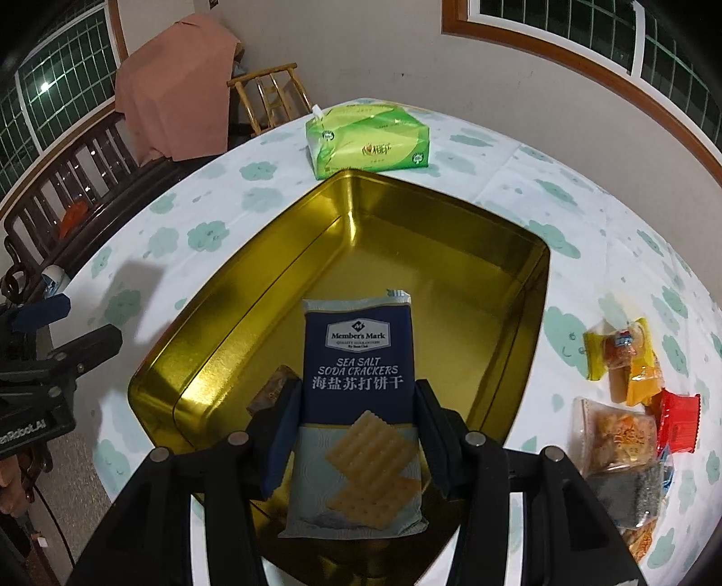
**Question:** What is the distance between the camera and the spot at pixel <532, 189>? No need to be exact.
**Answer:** Roughly 28 cm.

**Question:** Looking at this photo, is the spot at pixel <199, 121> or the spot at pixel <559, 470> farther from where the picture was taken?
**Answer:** The spot at pixel <199, 121>.

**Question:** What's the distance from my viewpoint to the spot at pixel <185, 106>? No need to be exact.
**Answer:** Roughly 116 cm.

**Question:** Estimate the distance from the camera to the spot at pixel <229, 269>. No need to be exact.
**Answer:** Roughly 16 cm.

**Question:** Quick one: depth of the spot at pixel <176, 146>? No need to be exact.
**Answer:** Roughly 134 cm.

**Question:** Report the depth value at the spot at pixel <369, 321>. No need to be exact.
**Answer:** Roughly 13 cm.

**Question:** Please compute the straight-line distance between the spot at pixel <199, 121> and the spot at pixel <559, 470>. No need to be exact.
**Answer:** Roughly 214 cm.

